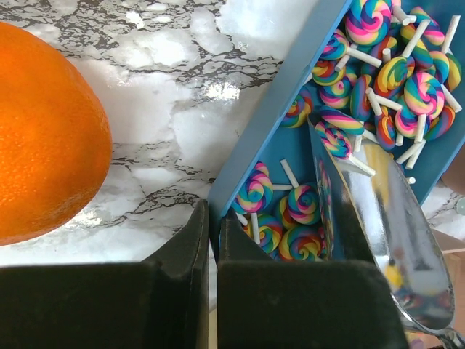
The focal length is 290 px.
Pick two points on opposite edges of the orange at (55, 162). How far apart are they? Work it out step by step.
Real size: about 6.1 cm
Edge pixels: (55, 50), (55, 227)
Apparent size = 227 - 50 = 177 px
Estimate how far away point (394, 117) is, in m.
0.153
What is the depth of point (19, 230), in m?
0.090
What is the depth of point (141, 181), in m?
0.155
